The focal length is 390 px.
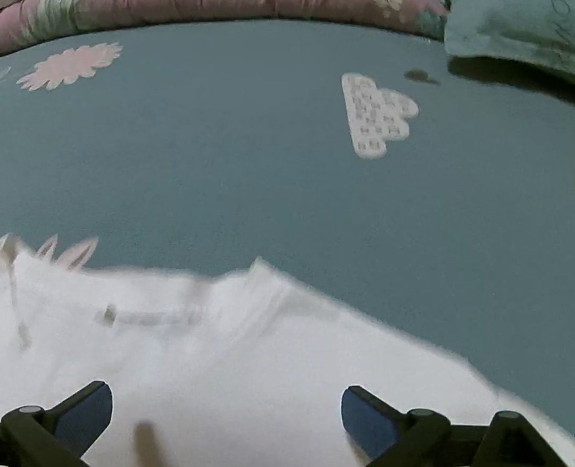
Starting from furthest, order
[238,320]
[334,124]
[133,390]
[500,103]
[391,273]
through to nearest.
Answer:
[500,103] → [334,124] → [391,273] → [238,320] → [133,390]

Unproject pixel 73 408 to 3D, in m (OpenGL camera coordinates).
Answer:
(-0.059, -0.048, -0.092)

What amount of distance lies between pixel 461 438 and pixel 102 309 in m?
0.184

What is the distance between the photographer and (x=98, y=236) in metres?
0.237

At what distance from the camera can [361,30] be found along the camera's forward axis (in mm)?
493

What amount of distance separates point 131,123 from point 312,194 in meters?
0.184

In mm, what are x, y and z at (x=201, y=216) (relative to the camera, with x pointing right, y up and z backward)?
(-54, 11, -248)

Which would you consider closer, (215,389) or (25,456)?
(25,456)

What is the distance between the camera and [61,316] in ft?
0.633

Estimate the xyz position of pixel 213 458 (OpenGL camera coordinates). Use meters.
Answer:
(-0.030, -0.095, -0.148)

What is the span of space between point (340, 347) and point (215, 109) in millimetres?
241

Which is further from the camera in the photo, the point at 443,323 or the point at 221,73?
the point at 221,73

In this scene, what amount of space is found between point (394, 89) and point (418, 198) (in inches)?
6.31

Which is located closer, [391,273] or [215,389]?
[215,389]

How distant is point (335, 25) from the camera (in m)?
0.503

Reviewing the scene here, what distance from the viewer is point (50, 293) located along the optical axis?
0.665 feet

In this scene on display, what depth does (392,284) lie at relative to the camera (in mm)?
218

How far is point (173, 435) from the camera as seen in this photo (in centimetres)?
15.3

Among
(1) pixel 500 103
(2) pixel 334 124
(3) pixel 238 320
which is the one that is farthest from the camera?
(1) pixel 500 103

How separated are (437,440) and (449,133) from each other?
302mm

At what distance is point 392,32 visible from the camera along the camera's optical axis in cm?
49.5

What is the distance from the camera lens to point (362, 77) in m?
0.386

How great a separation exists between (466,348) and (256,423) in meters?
0.117
